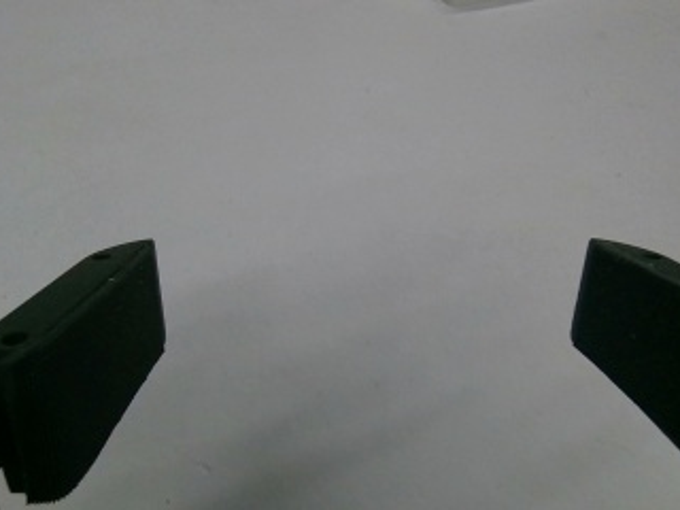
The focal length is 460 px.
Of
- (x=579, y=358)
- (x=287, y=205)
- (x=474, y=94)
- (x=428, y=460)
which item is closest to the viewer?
(x=428, y=460)

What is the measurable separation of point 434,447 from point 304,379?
0.138 feet

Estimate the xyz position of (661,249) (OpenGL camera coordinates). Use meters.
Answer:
(0.126, 0.002, -0.180)

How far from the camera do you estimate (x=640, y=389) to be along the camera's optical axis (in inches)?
3.24

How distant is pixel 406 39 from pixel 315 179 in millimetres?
113

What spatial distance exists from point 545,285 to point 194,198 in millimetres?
133

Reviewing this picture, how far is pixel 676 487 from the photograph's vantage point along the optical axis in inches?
5.19

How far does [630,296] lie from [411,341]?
75 mm

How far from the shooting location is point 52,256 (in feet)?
0.51

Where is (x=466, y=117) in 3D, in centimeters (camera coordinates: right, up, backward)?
(5.8, 6.3, -21.3)

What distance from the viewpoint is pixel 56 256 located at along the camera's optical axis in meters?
0.15

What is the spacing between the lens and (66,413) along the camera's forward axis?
0.217 ft

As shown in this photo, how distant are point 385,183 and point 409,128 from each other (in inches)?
1.41

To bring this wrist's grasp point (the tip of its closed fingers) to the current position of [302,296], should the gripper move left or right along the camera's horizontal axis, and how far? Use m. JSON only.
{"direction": "left", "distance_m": 0.022}

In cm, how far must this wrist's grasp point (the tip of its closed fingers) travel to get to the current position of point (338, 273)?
5.1

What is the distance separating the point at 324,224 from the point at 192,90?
94 mm

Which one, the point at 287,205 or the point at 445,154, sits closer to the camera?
the point at 287,205

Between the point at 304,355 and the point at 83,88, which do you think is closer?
the point at 304,355

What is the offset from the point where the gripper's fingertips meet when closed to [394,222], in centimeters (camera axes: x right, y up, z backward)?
(1.1, 1.5, -6.4)

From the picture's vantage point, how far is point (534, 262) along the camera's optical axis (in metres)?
0.17

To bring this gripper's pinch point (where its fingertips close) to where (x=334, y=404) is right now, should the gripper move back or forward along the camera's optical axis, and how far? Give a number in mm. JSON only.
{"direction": "forward", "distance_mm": 24}

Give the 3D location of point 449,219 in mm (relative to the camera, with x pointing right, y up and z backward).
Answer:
(42, 14, -179)

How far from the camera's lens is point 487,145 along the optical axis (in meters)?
0.20

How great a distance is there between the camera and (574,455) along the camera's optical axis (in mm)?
134

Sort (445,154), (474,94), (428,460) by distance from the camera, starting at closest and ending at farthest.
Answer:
(428,460) → (445,154) → (474,94)

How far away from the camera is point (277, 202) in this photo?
0.577ft

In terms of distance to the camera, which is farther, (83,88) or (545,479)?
(83,88)
